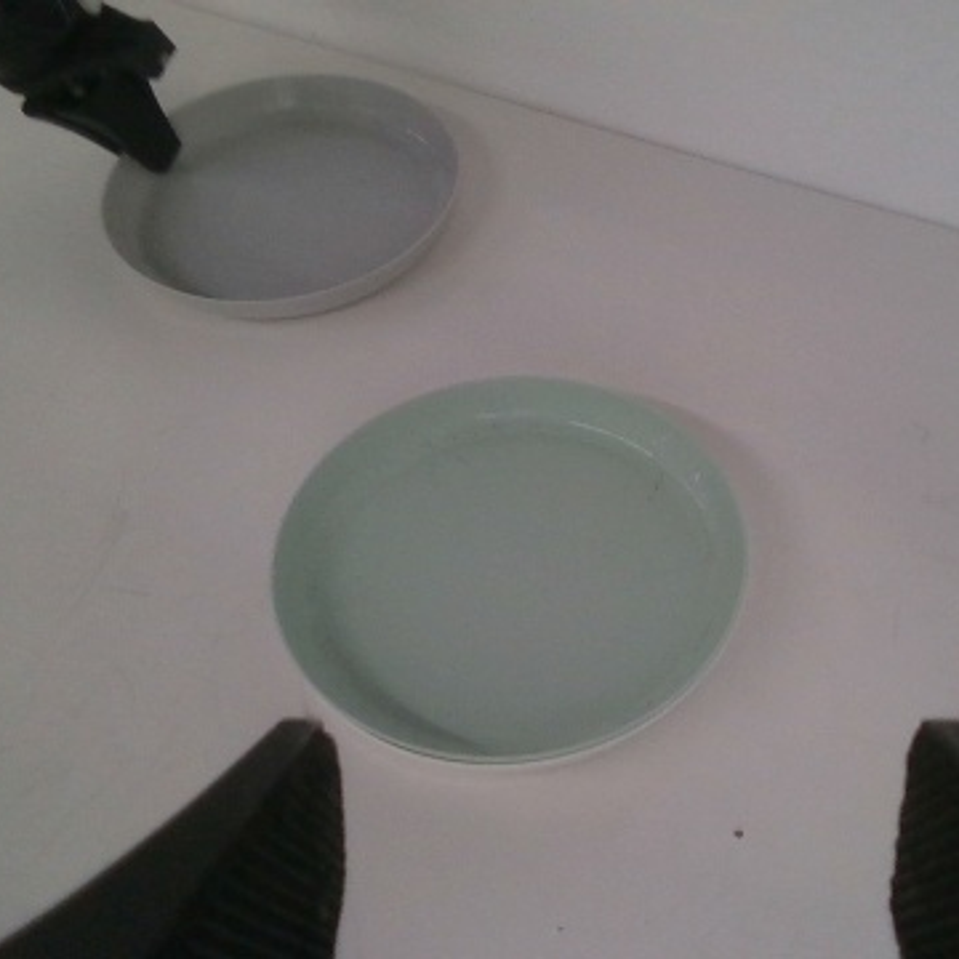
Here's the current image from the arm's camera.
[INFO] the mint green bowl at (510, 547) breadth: 7 in.
